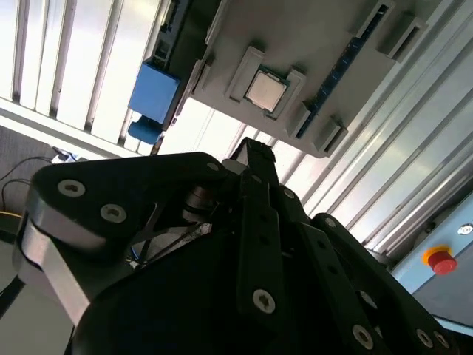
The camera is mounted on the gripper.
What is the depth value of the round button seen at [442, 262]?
0.363 m

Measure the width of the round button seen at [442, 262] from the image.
0.028 m

